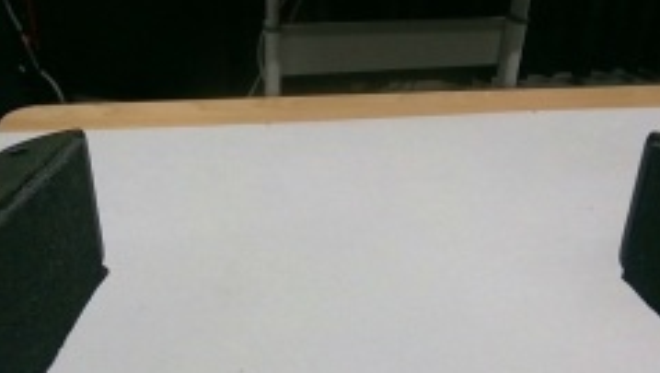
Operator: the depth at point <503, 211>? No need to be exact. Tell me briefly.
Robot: I'd estimate 333 mm.
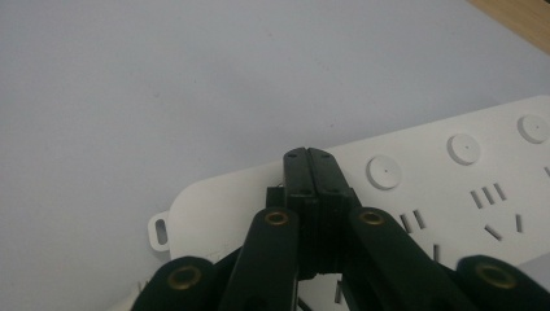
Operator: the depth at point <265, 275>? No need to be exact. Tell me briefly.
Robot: I'd estimate 53 mm.
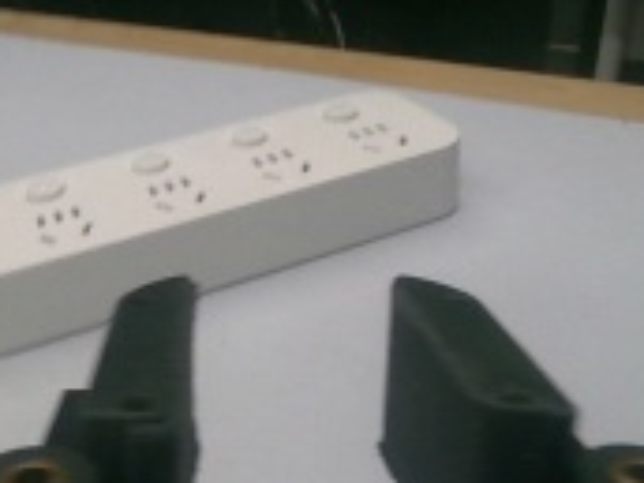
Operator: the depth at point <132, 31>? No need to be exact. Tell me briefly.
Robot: I'd estimate 648 mm.
